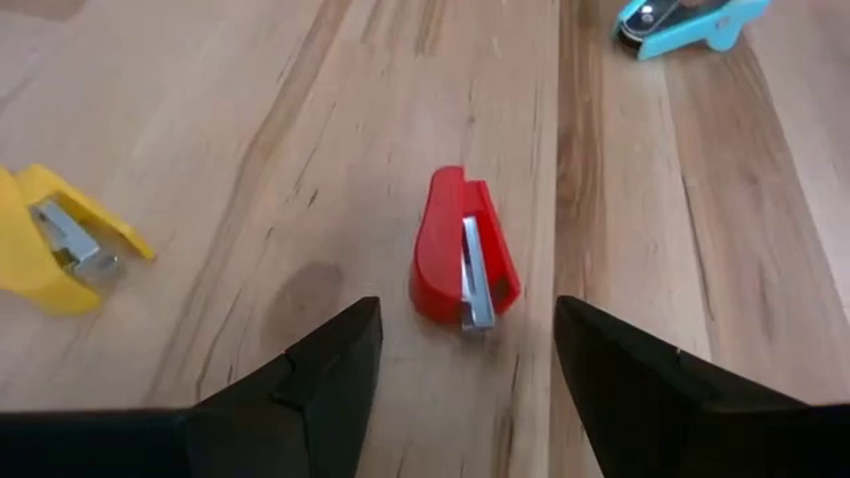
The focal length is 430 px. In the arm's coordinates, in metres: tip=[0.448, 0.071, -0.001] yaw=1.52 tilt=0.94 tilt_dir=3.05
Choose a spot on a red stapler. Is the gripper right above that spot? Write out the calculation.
Red stapler: pixel (461, 267)
Going straight down, the gripper lands at: (474, 312)
Offset right in the image ≈ -0.004 m
Offset up in the image ≈ 0.006 m
Image right, in the arm's axes = (cos(yaw), sin(yaw)) = (cos(1.52), sin(1.52)) = (0.051, 0.999)
Image up, in the arm's axes = (-sin(yaw), cos(yaw)) = (-0.999, 0.051)
Move = offset right × image right + offset up × image up = -0.004 × (0.051, 0.999) + 0.006 × (-0.999, 0.051) = (-0.006, -0.004) m
Goal = tip + move = (0.448, 0.071) + (-0.006, -0.004) = (0.442, 0.067) m
Length of the move = √((-0.006)² + (-0.004)²) = 0.007 m
Lined up (within 0.02 m)? 0.007 < 0.02, so yes
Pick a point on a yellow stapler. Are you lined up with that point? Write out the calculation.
Yellow stapler: pixel (60, 239)
Going straight down, the gripper lands at: (474, 312)
Offset right in the image ≈ -0.100 m
Offset up in the image ≈ 0.011 m
Image right, in the arm's axes = (cos(yaw), sin(yaw)) = (cos(1.52), sin(1.52)) = (0.051, 0.999)
Image up, in the arm's axes = (-sin(yaw), cos(yaw)) = (-0.999, 0.051)
Move = offset right × image right + offset up × image up = -0.100 × (0.051, 0.999) + 0.011 × (-0.999, 0.051) = (-0.016, -0.099) m
Goal = tip + move = (0.448, 0.071) + (-0.016, -0.099) = (0.432, -0.028) m
Length of the move = √((-0.016)² + (-0.099)²) = 0.100 m
Lined up (within 0.02 m)? 0.100 ≥ 0.02, so no
